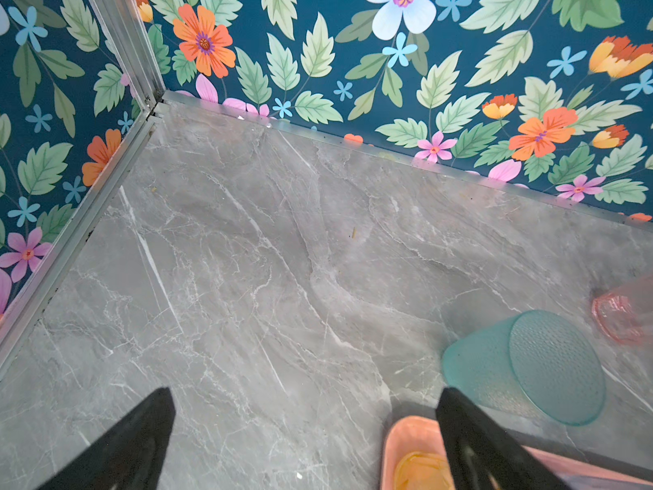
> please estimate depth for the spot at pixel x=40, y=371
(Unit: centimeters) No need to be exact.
Somewhere near 25 cm.
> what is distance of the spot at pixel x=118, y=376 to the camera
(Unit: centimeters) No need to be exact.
Maybe 26 cm.
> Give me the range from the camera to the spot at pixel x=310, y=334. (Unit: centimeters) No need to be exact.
31 cm.
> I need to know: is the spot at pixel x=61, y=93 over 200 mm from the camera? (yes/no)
yes
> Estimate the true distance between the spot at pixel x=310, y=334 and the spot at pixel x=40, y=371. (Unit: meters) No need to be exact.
~0.27 m
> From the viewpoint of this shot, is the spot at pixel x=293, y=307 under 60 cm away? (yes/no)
yes
